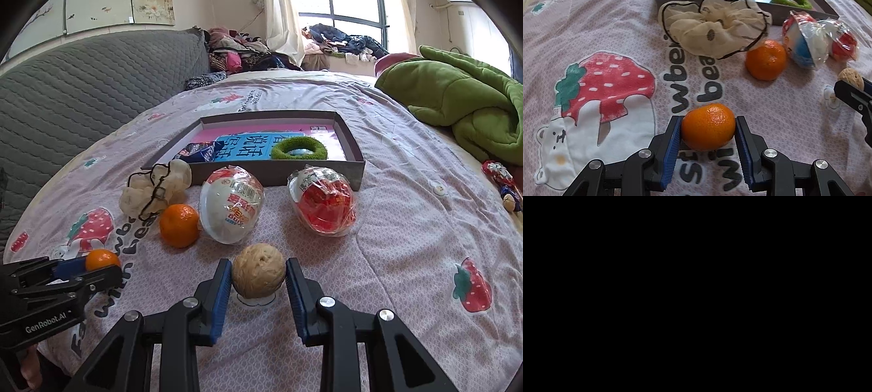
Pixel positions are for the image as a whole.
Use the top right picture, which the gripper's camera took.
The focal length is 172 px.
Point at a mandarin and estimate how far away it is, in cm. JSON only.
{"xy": [708, 127], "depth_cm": 10.1}
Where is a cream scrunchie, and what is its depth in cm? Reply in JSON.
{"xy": [716, 30], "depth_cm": 13.9}
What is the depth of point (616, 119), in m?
0.13
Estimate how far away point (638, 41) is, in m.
0.19
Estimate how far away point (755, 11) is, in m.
0.14
